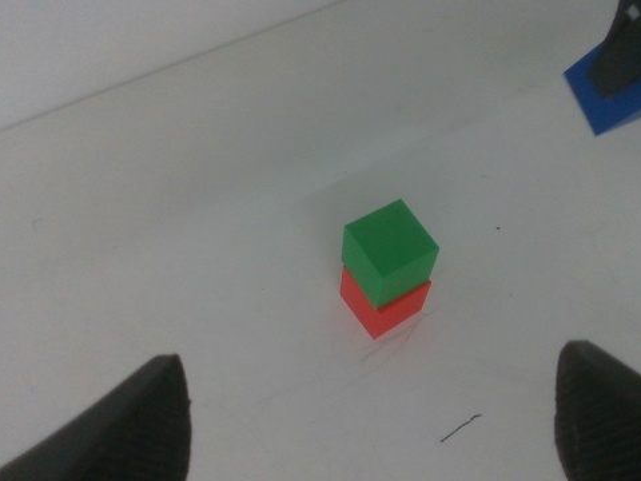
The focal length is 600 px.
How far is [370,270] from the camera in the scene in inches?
16.47

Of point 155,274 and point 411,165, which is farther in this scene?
point 411,165

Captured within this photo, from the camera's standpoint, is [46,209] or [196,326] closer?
[196,326]

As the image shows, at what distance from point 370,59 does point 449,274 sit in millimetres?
288

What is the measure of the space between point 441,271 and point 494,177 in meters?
0.125

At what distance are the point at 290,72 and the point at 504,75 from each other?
0.779 feet

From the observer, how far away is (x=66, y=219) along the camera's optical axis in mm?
570

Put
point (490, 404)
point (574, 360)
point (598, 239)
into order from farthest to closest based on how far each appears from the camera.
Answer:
point (598, 239)
point (490, 404)
point (574, 360)

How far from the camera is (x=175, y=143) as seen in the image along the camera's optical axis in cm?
61.8

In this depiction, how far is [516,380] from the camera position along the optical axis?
0.472 meters

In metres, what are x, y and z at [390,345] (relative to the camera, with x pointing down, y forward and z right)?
(0.086, 0.492, 0.057)

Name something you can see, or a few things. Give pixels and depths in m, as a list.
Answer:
- green cube (391,247): 0.415 m

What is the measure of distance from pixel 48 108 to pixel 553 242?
1.657 feet

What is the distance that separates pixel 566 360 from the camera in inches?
4.26

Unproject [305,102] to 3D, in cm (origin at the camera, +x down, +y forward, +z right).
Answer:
(-14.7, 64.8, -1.6)

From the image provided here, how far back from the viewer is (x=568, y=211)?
0.559 meters

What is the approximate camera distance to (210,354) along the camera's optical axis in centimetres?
49.4

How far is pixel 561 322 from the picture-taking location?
497mm
